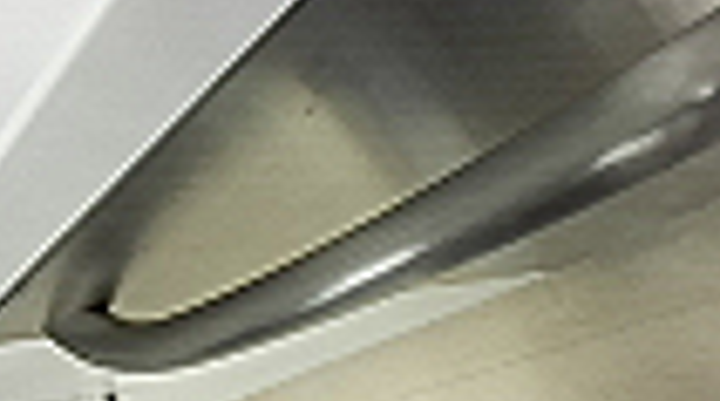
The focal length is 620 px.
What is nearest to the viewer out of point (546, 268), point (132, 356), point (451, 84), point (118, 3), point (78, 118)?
point (118, 3)

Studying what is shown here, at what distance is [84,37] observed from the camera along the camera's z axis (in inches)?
5.80

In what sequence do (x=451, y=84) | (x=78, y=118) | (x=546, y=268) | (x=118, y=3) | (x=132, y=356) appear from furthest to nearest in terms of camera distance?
(x=546, y=268) > (x=132, y=356) > (x=451, y=84) > (x=78, y=118) > (x=118, y=3)

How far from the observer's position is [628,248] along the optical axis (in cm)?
87.0

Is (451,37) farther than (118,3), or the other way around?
(451,37)

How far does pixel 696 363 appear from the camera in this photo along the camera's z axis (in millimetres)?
804

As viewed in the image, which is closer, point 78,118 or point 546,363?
point 78,118

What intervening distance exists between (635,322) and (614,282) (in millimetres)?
63

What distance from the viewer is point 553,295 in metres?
0.944

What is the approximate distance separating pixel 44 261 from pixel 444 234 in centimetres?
18.0

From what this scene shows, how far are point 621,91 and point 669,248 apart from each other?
774 millimetres

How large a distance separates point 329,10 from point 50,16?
0.075m

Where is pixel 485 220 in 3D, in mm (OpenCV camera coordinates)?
(36, 6, 175)

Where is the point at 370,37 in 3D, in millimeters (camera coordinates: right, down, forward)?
(3, -45, 169)

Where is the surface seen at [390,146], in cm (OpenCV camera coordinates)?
(1.3, -2.3, 25.9)

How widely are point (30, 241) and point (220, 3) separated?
151mm

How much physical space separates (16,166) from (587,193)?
168 mm

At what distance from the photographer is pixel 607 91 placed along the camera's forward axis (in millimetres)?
157

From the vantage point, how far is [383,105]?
0.212 metres

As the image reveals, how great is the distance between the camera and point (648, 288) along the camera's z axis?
2.783ft

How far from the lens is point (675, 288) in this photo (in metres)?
0.825

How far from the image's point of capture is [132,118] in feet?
0.586

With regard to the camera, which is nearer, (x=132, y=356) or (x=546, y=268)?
(x=132, y=356)
